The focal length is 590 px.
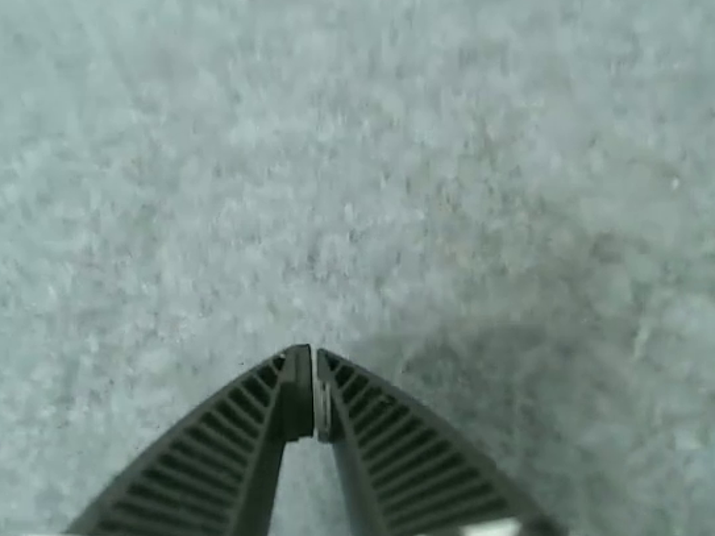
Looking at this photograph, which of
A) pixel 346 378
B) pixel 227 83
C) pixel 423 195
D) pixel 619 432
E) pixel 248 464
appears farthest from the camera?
pixel 227 83

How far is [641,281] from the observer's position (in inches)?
7.99

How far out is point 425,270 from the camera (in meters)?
0.208

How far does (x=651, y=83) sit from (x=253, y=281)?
0.178m

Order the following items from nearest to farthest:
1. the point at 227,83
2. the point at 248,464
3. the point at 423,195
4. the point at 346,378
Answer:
the point at 248,464 → the point at 346,378 → the point at 423,195 → the point at 227,83

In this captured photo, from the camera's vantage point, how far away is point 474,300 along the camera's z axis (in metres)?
0.202

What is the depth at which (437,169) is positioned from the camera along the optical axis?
22.8cm

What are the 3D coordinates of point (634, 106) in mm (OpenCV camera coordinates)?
(110, -64, 238)

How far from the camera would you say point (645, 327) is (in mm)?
196

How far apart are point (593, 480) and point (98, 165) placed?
0.208m

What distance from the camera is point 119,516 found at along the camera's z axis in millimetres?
81

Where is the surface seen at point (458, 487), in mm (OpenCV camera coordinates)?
(15, 32, 88)

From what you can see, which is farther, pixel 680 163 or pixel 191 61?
pixel 191 61

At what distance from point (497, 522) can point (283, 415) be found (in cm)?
5.0

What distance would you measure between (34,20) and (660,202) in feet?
0.930

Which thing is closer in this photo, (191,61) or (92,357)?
(92,357)

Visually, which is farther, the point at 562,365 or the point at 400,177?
the point at 400,177

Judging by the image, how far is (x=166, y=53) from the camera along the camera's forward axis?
0.860 feet

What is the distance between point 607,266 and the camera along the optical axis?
0.206 m

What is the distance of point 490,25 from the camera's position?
263 mm

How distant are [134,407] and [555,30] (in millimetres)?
226

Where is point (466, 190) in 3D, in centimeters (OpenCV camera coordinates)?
(4.1, -2.9, 22.3)

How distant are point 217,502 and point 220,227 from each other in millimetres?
144
